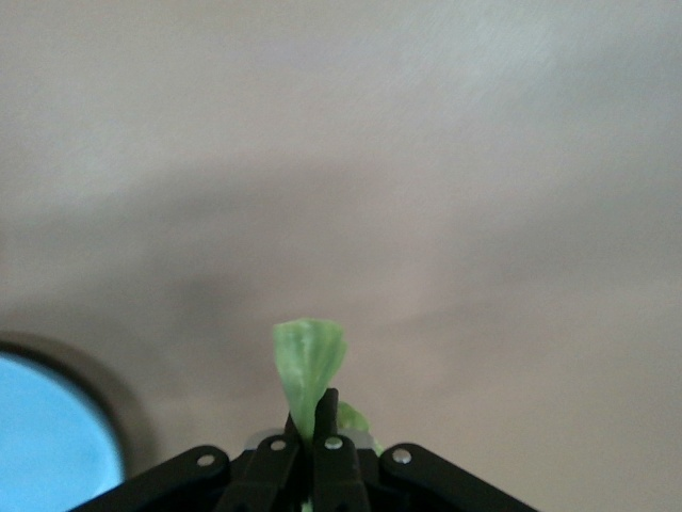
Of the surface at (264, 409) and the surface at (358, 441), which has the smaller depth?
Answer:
The surface at (358, 441)
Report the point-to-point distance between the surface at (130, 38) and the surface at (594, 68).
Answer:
Approx. 27.1 centimetres
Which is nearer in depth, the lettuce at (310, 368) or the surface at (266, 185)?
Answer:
The lettuce at (310, 368)
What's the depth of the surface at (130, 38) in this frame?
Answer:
Approx. 23.6 centimetres
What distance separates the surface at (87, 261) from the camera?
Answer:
Approx. 27.7 centimetres
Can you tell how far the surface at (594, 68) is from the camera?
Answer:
Approx. 24.1 centimetres
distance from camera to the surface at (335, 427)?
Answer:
Approx. 13.2 centimetres
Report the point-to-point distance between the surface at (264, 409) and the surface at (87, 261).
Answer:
Approx. 16.3 centimetres
